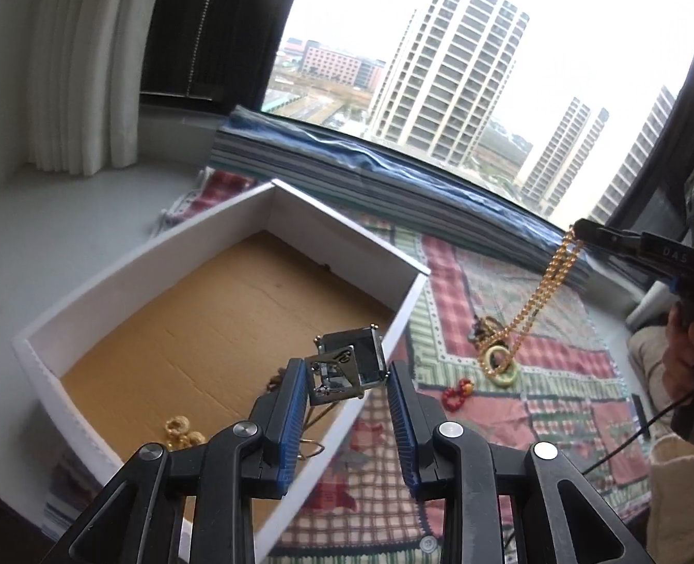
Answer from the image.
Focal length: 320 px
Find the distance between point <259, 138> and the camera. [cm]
~65.0 cm
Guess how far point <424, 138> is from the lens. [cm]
~81.6 cm
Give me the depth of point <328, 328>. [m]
~0.475 m
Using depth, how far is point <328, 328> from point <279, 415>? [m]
~0.394 m
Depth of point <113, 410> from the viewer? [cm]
~27.2 cm
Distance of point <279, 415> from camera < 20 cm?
yes
